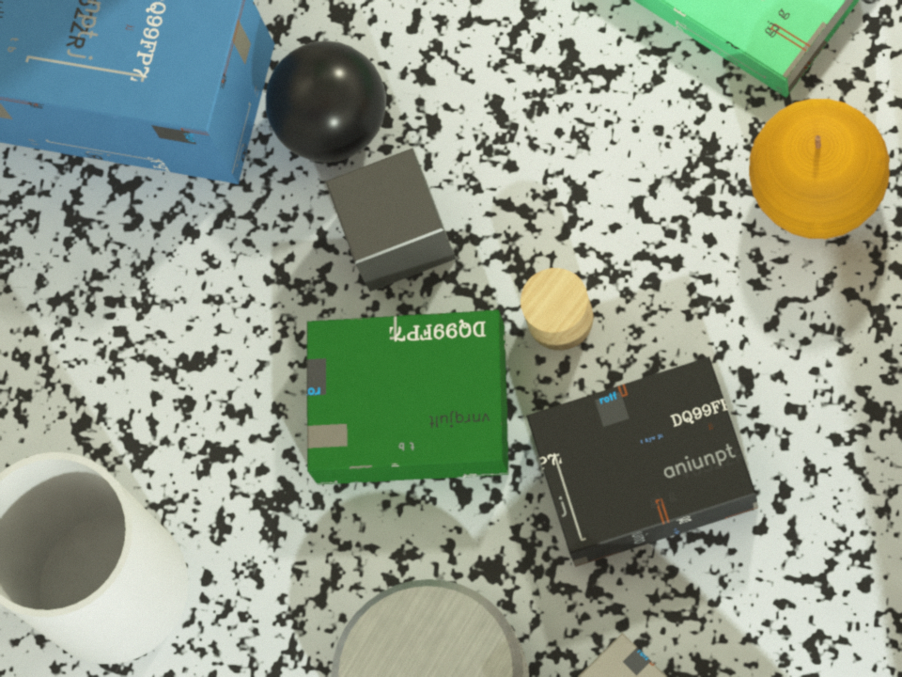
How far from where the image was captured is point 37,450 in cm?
135.9

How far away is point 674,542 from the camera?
130.5 centimetres

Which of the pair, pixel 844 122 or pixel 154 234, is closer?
pixel 844 122

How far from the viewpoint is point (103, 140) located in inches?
53.78

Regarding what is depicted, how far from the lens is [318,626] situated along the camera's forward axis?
1.316m

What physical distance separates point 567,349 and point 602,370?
0.019m

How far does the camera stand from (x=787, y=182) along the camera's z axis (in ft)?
4.237

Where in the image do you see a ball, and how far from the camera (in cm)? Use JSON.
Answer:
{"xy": [325, 101], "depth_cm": 133.2}

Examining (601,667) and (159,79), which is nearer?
(601,667)

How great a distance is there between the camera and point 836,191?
1.288 meters

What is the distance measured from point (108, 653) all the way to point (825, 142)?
0.394m

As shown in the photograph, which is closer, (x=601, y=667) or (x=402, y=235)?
(x=601, y=667)

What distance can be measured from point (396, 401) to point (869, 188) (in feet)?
0.765

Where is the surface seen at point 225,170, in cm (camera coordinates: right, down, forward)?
(-10.6, -7.9, 136.8)

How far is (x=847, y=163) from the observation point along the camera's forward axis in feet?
4.223

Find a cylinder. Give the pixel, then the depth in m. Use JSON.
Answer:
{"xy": [556, 308], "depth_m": 1.315}

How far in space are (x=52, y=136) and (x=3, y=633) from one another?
0.775ft

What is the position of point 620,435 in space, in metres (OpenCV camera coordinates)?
(0.076, 0.043, 1.294)

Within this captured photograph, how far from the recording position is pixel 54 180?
1.398 m
